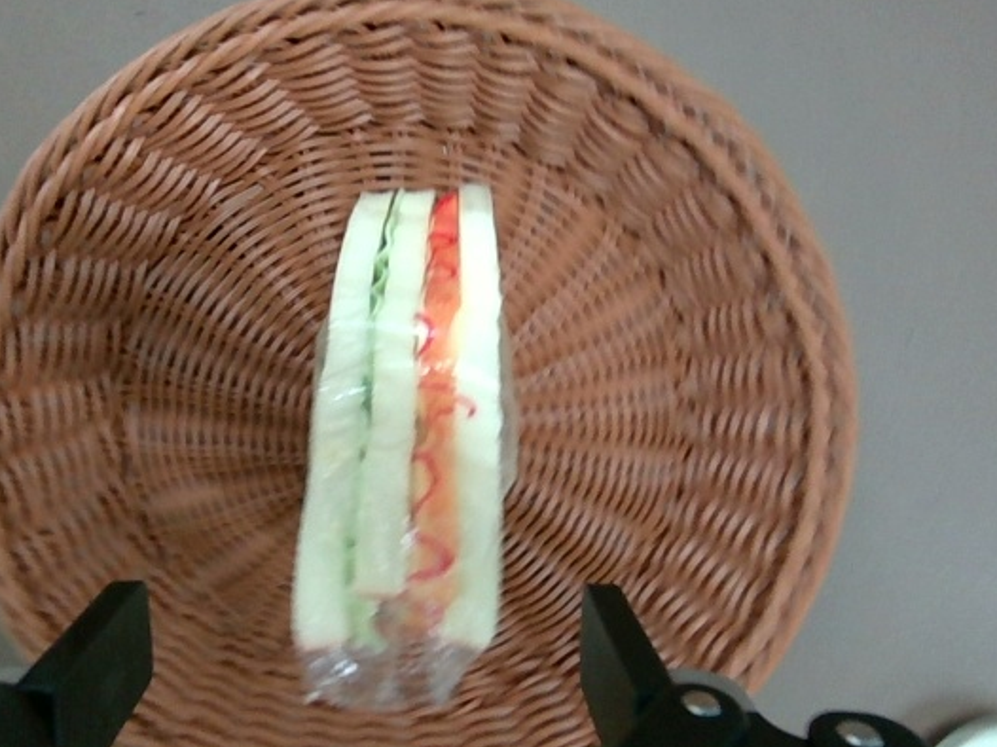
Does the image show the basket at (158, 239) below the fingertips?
No.
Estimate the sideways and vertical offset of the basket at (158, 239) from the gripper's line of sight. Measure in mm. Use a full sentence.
To face the basket head-on, the hand should translate 83 millimeters left and 78 millimeters up.
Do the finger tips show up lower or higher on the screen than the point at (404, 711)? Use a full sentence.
In the picture, the finger tips appear higher than the point at (404, 711).
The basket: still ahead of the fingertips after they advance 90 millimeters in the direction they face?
yes
